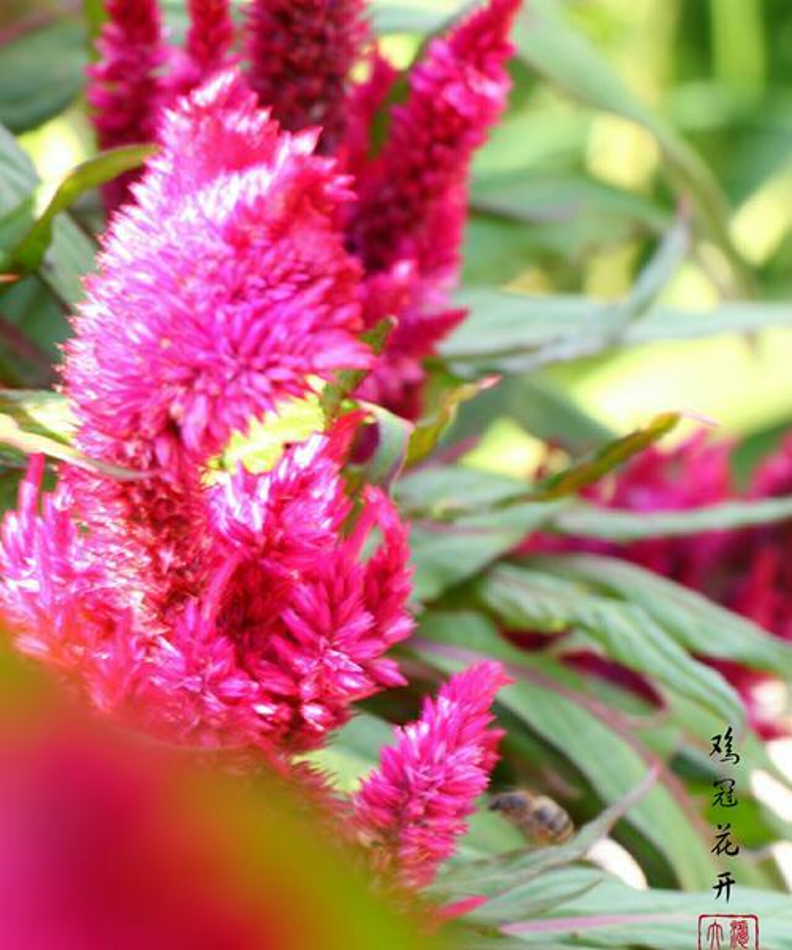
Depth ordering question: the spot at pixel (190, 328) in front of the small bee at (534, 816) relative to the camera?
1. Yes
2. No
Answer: 1
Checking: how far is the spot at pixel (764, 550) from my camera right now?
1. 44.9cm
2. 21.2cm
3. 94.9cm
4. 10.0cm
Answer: 1
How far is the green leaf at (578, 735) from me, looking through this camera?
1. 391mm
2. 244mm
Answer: 1
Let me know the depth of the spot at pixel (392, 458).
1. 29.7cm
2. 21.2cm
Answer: 1
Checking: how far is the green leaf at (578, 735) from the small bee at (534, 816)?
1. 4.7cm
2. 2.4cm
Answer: 1
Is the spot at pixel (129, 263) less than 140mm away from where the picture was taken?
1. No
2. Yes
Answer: 1
